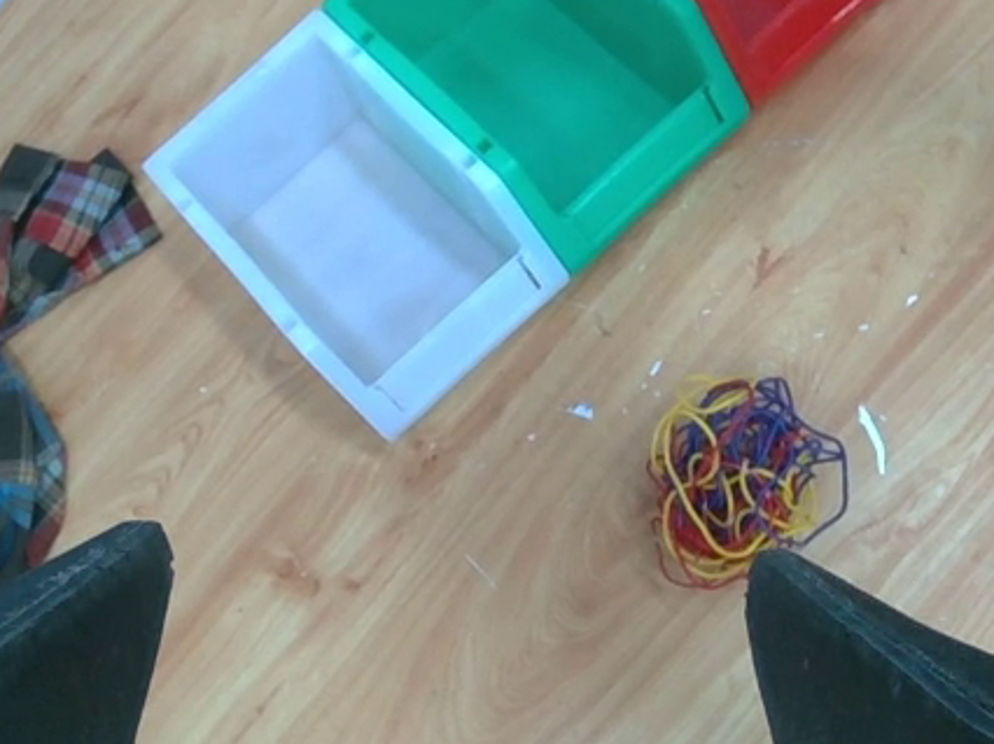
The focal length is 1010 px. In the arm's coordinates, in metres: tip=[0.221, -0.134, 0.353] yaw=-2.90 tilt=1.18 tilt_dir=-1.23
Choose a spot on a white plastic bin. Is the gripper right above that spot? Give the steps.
White plastic bin: at (355, 213)
Where the gripper would land: (632, 678)
Error right in the image ≈ -0.142 m
Error up in the image ≈ 0.248 m
Image right, in the arm's axes = (cos(yaw), sin(yaw)) = (cos(-2.90), sin(-2.90)) = (-0.971, -0.239)
Image up, in the arm's axes = (-sin(yaw), cos(yaw)) = (0.239, -0.971)
Move = error right × image right + error up × image up = -0.142 × (-0.971, -0.239) + 0.248 × (0.239, -0.971) = (0.197, -0.207) m
Goal = tip + move = (0.221, -0.134) + (0.197, -0.207) = (0.418, -0.341) m
Length of the move = √(0.197² + (-0.207)²) = 0.286 m
Lined up (within 0.02 m)? 0.286 ≥ 0.02, so no
